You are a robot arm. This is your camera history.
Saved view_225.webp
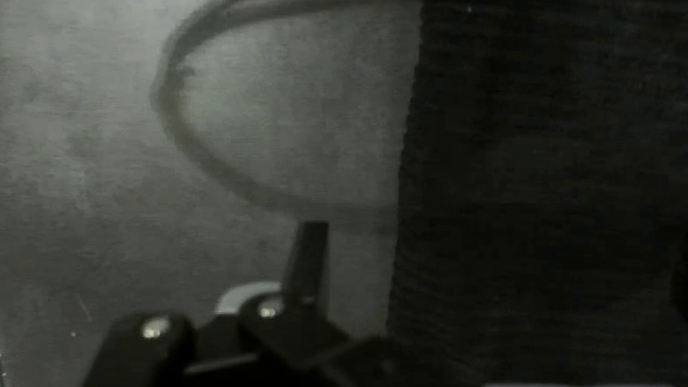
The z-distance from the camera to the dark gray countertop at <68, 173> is 26.6 cm.
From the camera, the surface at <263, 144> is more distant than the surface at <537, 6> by 6.5 cm.
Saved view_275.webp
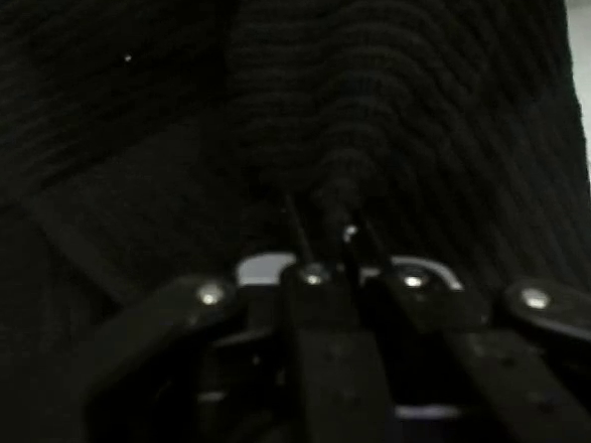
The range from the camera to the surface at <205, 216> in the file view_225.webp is 26.1 cm.
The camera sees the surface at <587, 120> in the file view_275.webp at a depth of 109.9 cm.
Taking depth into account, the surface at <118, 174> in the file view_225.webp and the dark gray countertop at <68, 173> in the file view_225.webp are 2.1 cm apart.
